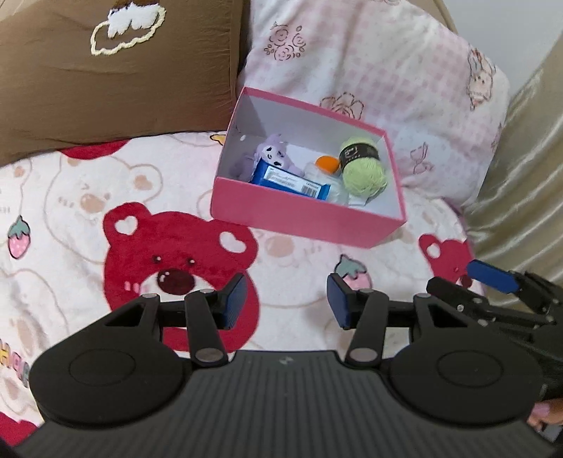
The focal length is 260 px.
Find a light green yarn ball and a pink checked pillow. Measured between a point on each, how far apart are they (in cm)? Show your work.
Light green yarn ball: at (364, 178), depth ≈ 44.2 cm
Pink checked pillow: at (380, 62), depth ≈ 40.9 cm
Offset in the image plane ≈ 22.6 cm
Depth offset = 44.2 - 40.9 = 3.3 cm
Total distance = √(offset in the image plane² + depth offset²) = √(22.6² + 3.3²) = 22.8 cm
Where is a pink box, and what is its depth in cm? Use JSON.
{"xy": [313, 131], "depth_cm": 50.1}
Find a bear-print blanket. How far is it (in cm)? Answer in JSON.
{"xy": [100, 226], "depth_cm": 33.9}
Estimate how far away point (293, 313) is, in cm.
36.6
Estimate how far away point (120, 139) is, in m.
0.415
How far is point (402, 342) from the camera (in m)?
0.378
